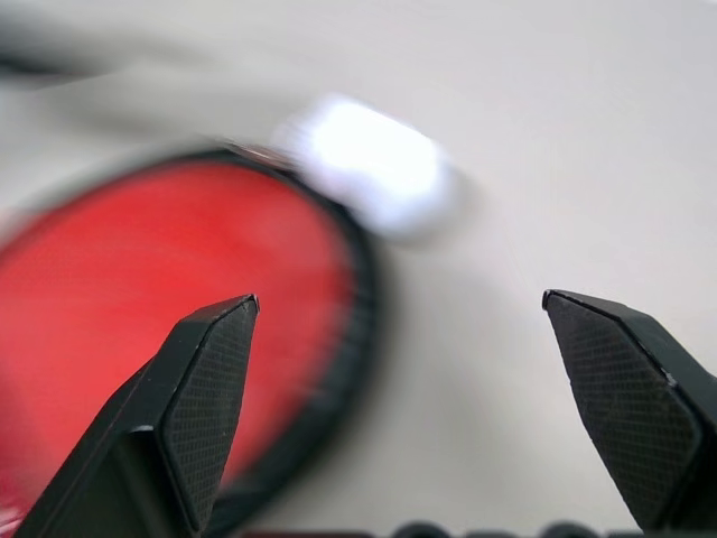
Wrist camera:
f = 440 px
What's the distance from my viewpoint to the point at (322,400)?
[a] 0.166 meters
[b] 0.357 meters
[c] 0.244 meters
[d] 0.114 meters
[a]

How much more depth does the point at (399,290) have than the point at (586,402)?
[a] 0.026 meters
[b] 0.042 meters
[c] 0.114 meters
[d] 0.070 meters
[c]

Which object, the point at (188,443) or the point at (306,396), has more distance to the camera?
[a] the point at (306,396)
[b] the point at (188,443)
[a]

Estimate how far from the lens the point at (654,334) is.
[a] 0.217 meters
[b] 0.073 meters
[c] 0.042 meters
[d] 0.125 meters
[b]

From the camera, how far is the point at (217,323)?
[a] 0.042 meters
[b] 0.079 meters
[b]

